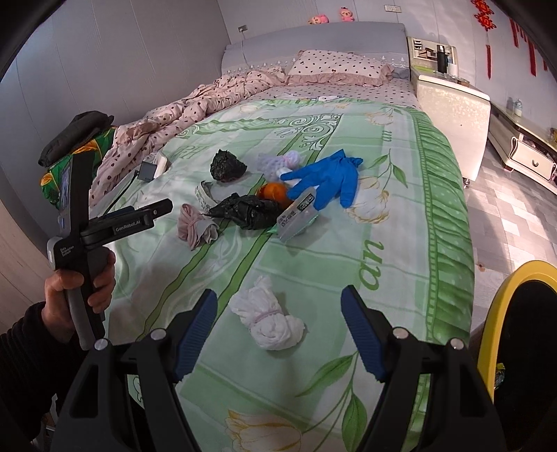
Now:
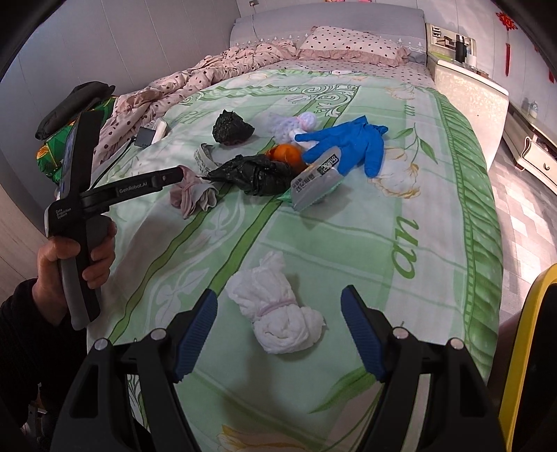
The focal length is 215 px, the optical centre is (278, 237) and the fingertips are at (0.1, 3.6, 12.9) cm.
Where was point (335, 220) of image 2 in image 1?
[313, 247]
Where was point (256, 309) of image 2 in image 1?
[251, 318]
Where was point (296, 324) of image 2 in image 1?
[280, 327]
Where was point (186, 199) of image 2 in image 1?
[192, 233]
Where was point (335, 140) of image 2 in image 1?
[315, 176]
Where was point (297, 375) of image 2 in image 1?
[285, 368]
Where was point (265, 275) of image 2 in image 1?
[257, 293]
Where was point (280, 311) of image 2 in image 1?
[269, 318]
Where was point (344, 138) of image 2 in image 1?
[322, 174]
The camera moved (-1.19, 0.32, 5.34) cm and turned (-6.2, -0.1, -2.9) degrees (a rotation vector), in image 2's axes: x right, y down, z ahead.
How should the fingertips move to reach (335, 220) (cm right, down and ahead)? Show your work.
In image 1: (313, 247)
Lens distortion: small
Without the rotation = (313, 247) rotated by (6.2, 0.1, 2.9) degrees = (313, 225)
Disparity in x = 313 - 335 = -22 px
Pixels from centre = 313 - 278 = 35 px
Depth = (focal length * move right - pixels from centre * move ahead) / disparity = (215 * (-1.19) - 35 * 5.34) / (-22) = (-255.85 - 186.9) / (-22) = -442.75 / (-22) = 20.1 cm
Right of the camera = (x - centre x) * depth / focal length = (335 - 278) * 20.1 / 215 = 5.3 cm
Down from the camera = (y - centre y) * depth / focal length = (220 - 237) * 20.1 / 215 = -1.6 cm
Offset = (right, down, depth) - fingertips = (5.3, -1.6, 20.1) - (0.1, 3.6, 12.9) = (5.2, -5.2, 7.2) cm
Between the fingers? no
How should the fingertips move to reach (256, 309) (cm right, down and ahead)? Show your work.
In image 1: (251, 318)
Lens distortion: too large to triangulate
Depth: about 14.1 cm
Right of the camera: about -1.5 cm
Down from the camera: about 5.0 cm
Offset = (right, down, depth) - fingertips = (-1.5, 5.0, 14.1) - (0.1, 3.6, 12.9) = (-1.6, 1.4, 1.2) cm
Between the fingers? maybe
